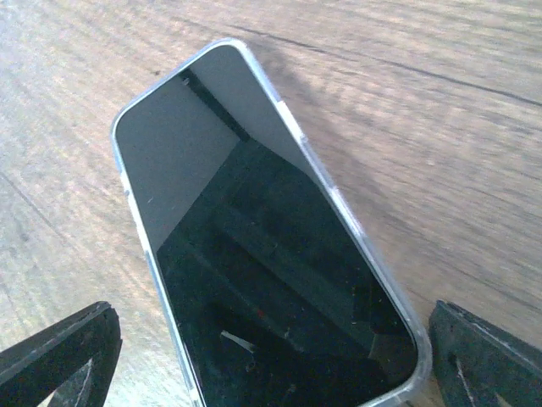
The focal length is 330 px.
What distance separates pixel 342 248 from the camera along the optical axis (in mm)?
107

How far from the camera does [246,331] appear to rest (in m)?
0.111

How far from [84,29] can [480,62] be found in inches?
8.71

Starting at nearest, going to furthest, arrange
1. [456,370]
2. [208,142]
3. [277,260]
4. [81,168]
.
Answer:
[456,370] → [277,260] → [208,142] → [81,168]

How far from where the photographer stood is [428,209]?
0.109 metres

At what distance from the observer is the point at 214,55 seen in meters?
0.145

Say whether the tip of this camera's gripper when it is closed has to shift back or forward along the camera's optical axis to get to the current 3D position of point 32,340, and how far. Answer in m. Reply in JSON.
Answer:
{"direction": "back", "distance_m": 0.026}

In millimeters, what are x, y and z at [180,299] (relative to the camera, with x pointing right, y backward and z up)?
(-32, -119, -35)

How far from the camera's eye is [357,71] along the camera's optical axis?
133 mm

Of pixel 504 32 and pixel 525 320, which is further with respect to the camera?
pixel 504 32

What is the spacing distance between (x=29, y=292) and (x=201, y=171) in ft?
0.354

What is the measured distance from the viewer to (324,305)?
0.347 feet

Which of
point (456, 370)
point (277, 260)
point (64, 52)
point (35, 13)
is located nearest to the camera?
point (456, 370)

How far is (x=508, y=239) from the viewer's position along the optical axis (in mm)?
99

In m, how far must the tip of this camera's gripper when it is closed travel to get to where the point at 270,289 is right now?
0.019

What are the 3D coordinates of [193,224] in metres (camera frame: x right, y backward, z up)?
(-0.029, -0.128, -0.008)

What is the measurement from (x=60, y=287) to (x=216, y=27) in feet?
0.485

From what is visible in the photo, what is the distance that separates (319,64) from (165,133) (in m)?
0.073

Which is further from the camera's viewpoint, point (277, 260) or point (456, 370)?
point (277, 260)

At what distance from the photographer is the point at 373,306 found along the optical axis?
100mm

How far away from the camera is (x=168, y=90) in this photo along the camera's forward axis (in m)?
0.151

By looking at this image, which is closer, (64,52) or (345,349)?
(345,349)

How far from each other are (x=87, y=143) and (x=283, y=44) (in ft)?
0.373

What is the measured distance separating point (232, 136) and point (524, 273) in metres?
0.108

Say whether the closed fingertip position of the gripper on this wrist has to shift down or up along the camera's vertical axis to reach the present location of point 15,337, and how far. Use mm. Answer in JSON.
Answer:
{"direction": "down", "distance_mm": 28}

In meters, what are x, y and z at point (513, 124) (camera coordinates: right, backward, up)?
(0.081, -0.108, 0.026)

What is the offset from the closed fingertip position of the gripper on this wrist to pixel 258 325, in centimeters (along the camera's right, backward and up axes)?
(-0.5, -1.6, -0.7)
